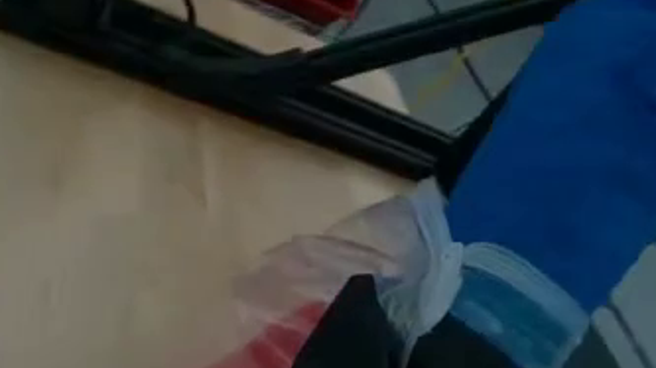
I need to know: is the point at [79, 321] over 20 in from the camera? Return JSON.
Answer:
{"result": false}
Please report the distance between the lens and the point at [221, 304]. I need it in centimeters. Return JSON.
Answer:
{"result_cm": 35.7}
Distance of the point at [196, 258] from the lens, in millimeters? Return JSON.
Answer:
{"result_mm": 370}
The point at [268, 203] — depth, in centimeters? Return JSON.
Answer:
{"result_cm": 44.3}
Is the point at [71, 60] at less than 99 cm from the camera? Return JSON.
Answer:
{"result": true}
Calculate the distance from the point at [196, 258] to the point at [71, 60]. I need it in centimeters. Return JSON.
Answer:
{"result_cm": 16.9}
